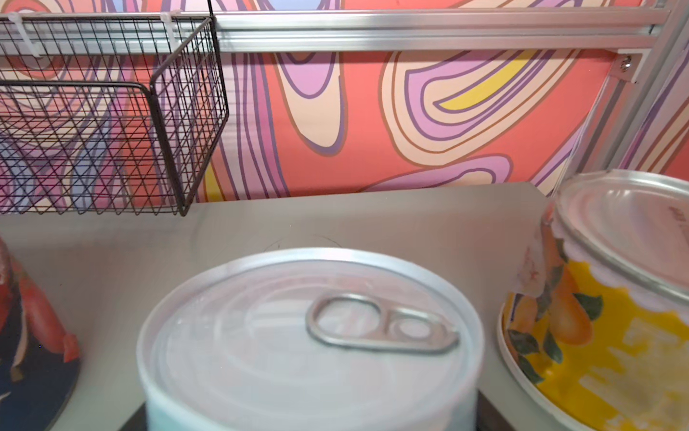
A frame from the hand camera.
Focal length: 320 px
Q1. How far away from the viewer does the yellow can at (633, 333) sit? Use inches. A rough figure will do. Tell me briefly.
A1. I'd say 4 in.

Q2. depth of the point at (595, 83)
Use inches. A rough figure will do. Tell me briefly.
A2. That's 15 in.

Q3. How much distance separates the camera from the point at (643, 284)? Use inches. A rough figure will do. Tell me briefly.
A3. 4 in, roughly.

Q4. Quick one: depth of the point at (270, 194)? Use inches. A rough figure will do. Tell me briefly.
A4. I'd say 17 in.

